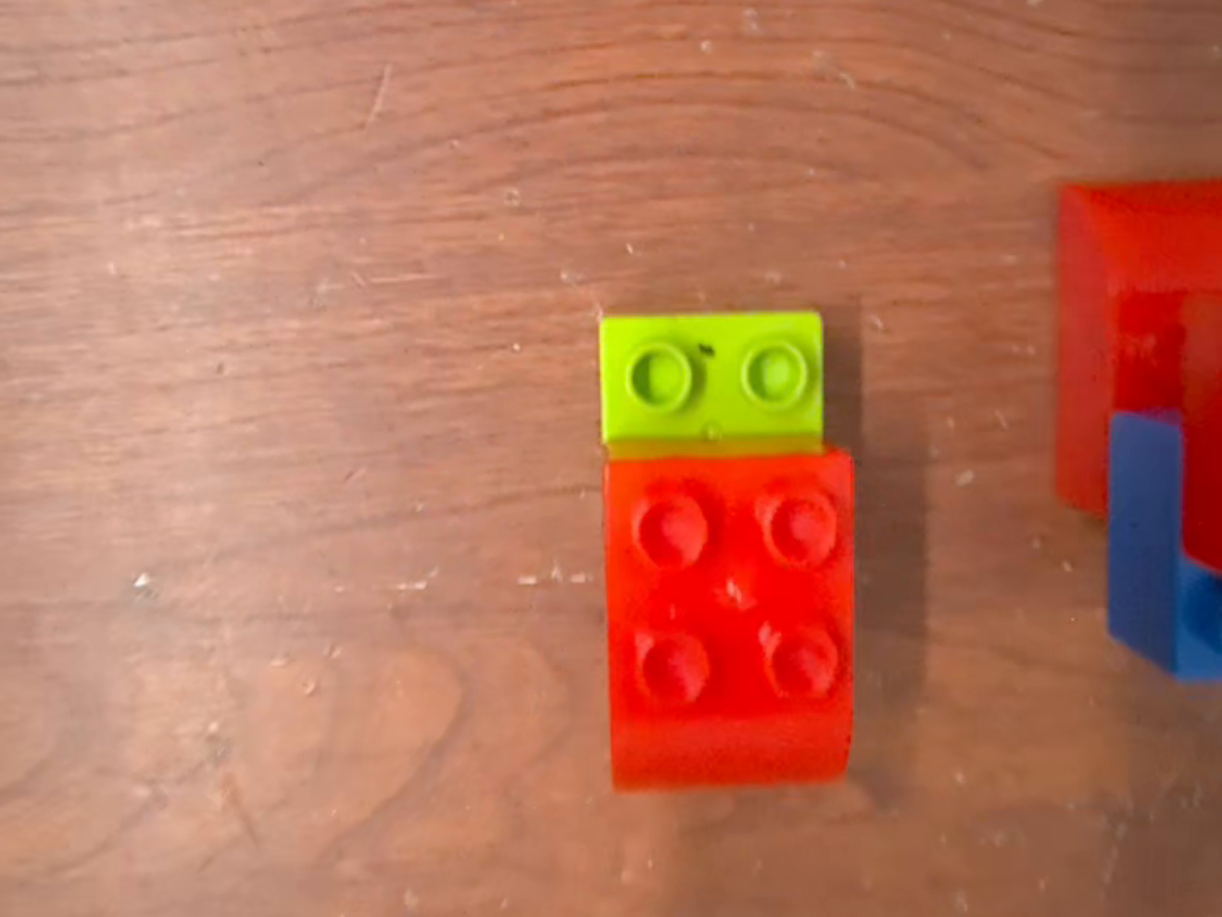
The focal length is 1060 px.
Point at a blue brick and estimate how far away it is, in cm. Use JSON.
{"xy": [1213, 629], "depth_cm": 13.7}
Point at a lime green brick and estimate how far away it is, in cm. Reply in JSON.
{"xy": [698, 380], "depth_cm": 14.9}
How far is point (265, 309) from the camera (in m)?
0.163
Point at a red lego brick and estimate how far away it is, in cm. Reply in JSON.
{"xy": [729, 531], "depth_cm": 13.9}
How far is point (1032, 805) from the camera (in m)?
0.184
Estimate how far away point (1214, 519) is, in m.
0.129
